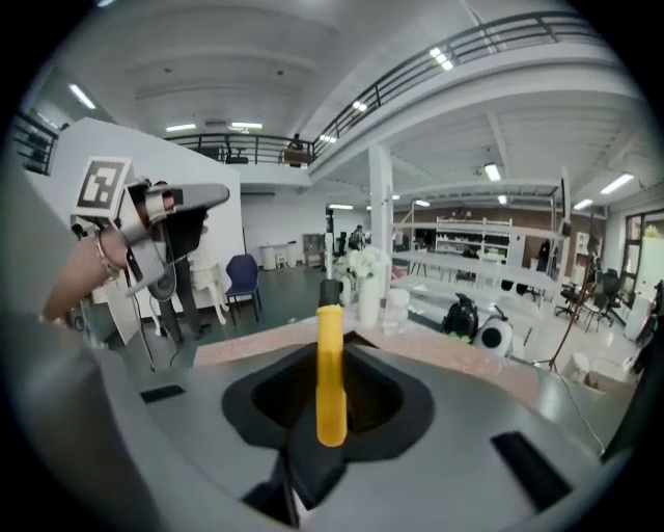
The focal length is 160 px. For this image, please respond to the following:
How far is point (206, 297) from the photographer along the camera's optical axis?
2002 millimetres

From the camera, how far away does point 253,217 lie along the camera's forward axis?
4434 mm

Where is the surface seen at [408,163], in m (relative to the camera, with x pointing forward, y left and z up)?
(2.953, -1.675, 2.328)

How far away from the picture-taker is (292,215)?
510.3cm

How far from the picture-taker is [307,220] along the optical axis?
5460mm

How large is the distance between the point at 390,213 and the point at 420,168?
2256mm

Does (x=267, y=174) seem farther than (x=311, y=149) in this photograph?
No

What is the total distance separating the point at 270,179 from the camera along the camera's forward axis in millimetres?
3316

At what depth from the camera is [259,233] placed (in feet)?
15.178

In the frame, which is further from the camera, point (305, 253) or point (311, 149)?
point (305, 253)

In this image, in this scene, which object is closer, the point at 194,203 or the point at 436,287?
the point at 194,203

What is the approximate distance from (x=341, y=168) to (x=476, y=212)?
572.2cm

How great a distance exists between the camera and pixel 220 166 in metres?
1.764

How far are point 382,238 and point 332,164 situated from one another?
1991 millimetres

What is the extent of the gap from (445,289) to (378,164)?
2.040 meters

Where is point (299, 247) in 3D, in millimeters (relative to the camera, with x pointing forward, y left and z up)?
(5477, 1204, 707)

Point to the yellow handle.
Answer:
(331,380)

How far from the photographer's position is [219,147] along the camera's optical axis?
2731 millimetres
